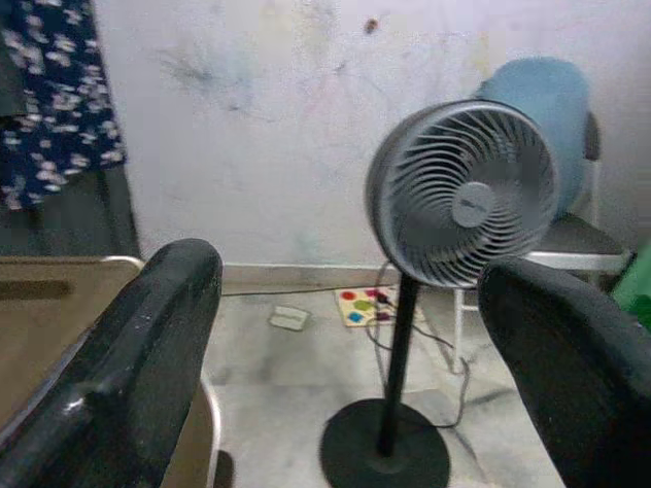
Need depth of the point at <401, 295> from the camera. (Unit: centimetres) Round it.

74

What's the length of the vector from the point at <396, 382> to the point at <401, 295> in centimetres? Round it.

19

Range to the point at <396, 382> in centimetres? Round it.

82

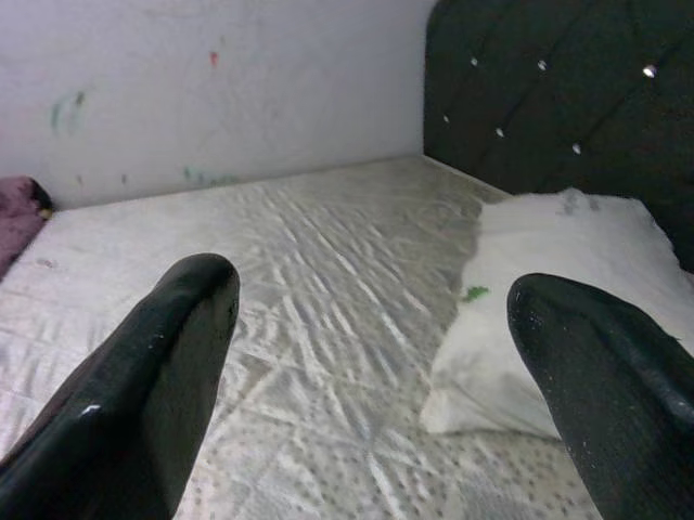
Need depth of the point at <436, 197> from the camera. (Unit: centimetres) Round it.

124

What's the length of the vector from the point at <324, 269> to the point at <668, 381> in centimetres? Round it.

87

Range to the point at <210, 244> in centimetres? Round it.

105

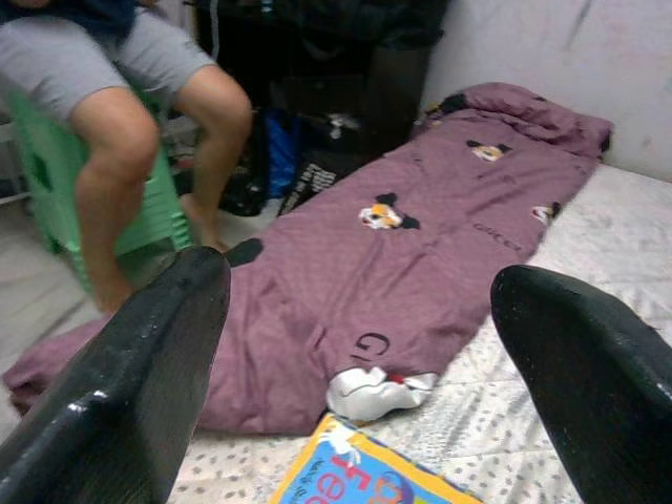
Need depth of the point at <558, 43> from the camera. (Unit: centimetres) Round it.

118

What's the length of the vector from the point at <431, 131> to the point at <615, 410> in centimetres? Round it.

123

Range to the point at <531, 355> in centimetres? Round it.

9

